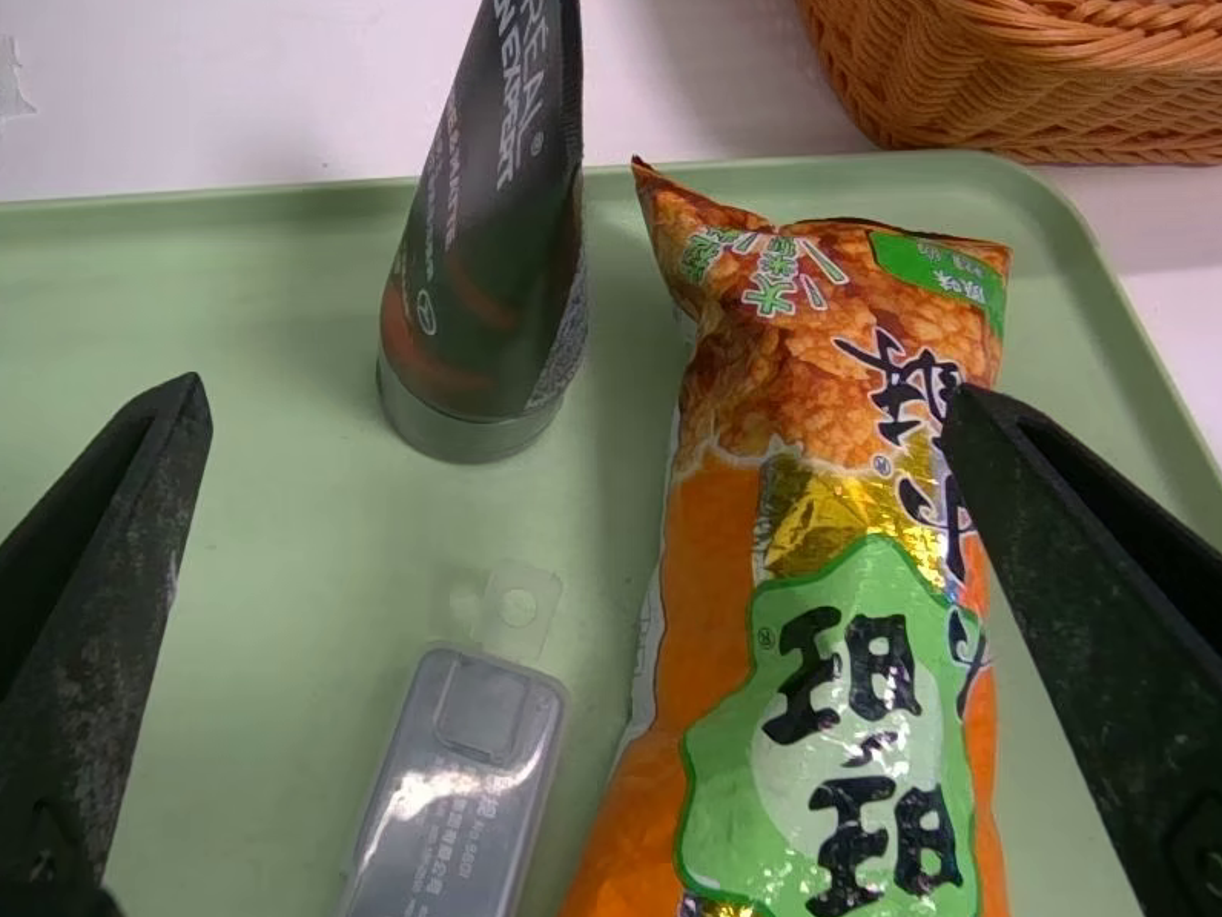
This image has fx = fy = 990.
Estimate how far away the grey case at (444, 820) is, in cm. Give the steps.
Actual span ≈ 3.4 cm
Edge pixels: (370, 798), (533, 846)
Span in the image = sqrt((533 - 370)^2 + (846 - 798)^2) = 170 px
Distance = focal length * actual span / span in the image = 990 * 3.4 / 170 = 19.8 cm
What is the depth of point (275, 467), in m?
0.242
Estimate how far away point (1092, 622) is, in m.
0.092
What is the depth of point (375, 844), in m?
0.193
